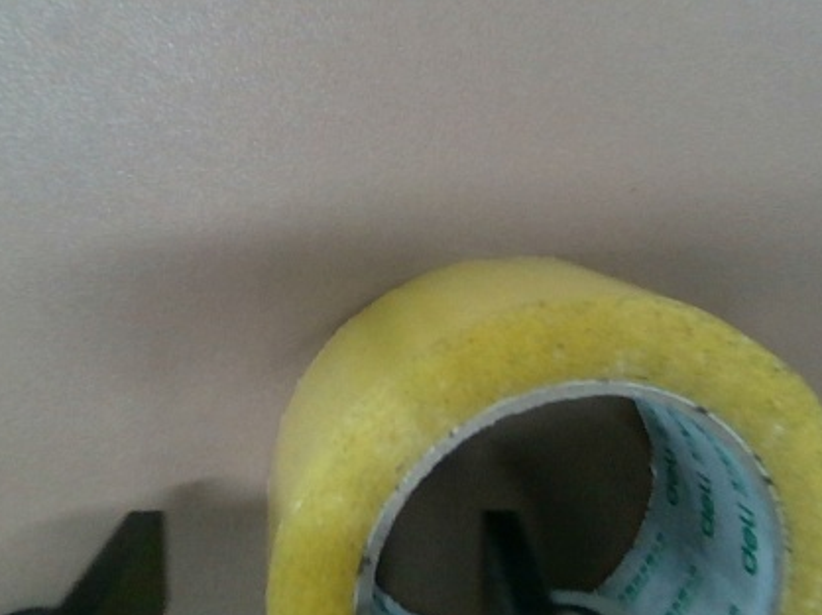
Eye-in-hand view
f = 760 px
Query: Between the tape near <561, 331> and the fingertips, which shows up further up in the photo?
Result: the tape near <561, 331>
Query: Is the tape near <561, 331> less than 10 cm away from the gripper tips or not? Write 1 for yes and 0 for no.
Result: 1
